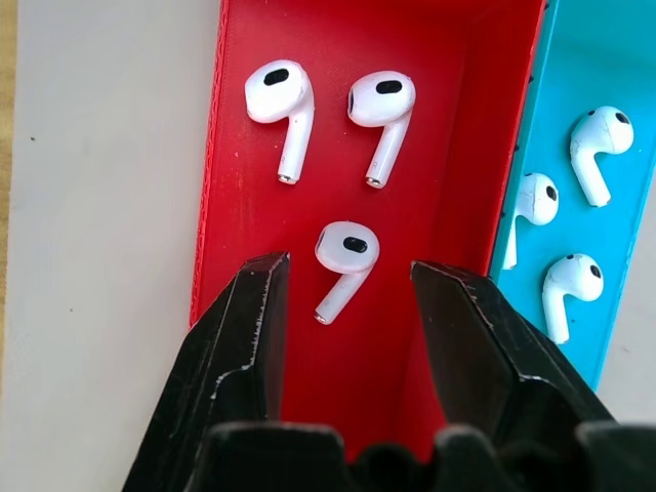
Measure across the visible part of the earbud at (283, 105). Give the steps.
Actual size ≈ 2.4 cm
Endpoints: (264, 65), (305, 151)
Apparent size = sqrt((305 - 264)^2 + (151 - 65)^2) = 95 px
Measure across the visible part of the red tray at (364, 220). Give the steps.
Actual size ≈ 7.7 cm
Endpoints: (202, 203), (494, 234)
Apparent size = sqrt((494 - 202)^2 + (234 - 203)^2) = 294 px
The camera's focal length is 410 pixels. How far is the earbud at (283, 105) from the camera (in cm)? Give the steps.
Depth = focal length * actual size / apparent size = 410 * 2.4 / 95 = 10.4 cm
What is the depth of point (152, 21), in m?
0.107
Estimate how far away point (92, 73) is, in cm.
10.7
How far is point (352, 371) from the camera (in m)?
0.130
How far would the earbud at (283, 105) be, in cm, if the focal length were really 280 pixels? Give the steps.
Depth = focal length * actual size / apparent size = 280 * 2.4 / 95 = 7.1 cm
